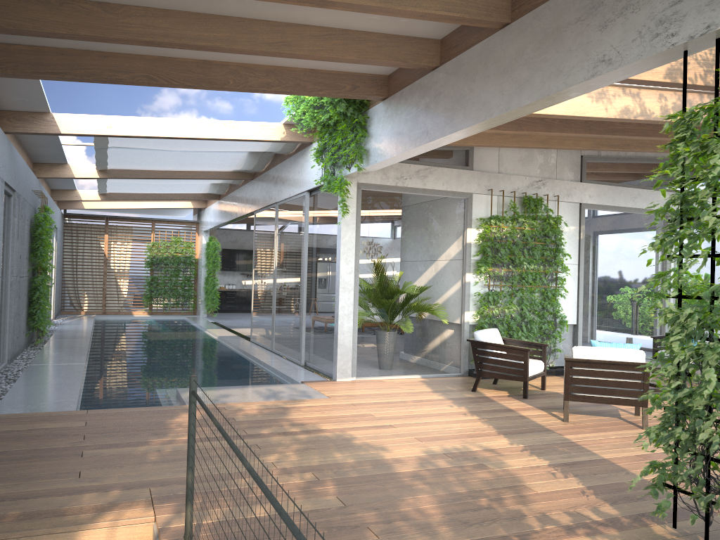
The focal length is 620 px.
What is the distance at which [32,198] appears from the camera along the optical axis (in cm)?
1095

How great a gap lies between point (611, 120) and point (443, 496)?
517 cm

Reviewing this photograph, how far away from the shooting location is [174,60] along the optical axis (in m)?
6.16

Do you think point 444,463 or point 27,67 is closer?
point 444,463

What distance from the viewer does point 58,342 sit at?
11.8 metres

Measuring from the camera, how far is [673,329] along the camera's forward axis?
3405 millimetres

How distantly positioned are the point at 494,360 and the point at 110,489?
4897 millimetres

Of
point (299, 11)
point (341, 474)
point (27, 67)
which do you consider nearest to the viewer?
point (341, 474)

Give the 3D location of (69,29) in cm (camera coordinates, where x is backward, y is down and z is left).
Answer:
(-474, -183, 220)

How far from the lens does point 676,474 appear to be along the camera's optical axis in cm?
341

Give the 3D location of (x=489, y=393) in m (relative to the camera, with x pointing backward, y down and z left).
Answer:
(-7.67, 1.52, -1.60)

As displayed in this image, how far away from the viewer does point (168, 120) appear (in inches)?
341

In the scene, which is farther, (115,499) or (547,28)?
(547,28)

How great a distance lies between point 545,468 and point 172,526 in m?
2.70

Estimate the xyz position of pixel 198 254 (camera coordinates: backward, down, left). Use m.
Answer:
(-20.72, -0.53, 5.36)

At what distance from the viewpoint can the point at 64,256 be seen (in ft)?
64.6

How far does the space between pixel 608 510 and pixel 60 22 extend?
513 cm

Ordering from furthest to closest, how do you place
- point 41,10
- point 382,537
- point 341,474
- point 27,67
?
point 27,67 → point 41,10 → point 341,474 → point 382,537

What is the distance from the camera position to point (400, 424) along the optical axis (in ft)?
19.4

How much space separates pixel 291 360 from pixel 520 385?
379 cm

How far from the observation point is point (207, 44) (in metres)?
5.13

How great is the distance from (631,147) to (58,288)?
1563cm

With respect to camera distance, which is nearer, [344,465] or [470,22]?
[344,465]
